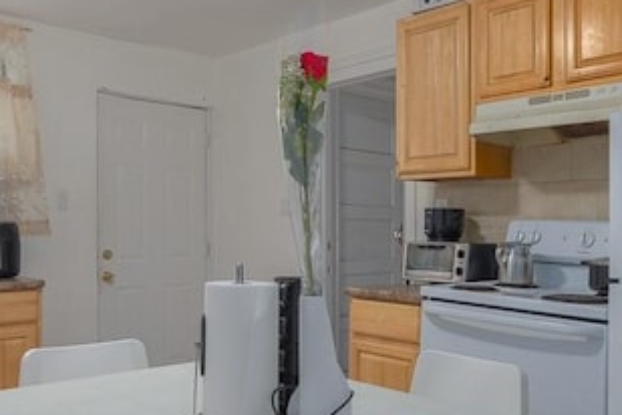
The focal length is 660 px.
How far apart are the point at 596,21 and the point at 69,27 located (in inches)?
120

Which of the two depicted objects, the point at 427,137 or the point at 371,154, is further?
the point at 371,154

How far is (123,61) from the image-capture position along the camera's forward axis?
14.5ft

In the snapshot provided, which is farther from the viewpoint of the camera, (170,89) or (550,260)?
(170,89)

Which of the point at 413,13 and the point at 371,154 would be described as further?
the point at 371,154

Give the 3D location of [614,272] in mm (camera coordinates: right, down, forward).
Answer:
(907, 196, 1920)

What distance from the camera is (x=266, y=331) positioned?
116 centimetres

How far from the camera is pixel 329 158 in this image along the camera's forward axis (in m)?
3.92

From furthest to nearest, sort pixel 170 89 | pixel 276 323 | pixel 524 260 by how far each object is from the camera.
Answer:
pixel 170 89
pixel 524 260
pixel 276 323

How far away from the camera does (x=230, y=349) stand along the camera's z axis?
1.16 m

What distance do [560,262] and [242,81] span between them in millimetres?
2639

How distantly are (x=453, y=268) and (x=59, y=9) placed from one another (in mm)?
2616

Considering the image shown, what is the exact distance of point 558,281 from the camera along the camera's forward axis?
9.02 feet

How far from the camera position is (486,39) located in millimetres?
2839

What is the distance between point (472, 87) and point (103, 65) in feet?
8.24

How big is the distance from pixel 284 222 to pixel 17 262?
1.58 metres

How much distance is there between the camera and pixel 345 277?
4.09m

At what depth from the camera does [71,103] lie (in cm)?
417

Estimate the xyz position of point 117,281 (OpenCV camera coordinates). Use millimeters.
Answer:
(-1254, 486, 4330)

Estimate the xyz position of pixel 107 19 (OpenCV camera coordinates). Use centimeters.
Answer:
(-118, -109, 397)

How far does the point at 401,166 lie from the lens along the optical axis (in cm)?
316

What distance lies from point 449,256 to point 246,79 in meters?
2.20

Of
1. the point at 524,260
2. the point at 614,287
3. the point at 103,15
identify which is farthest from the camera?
the point at 103,15
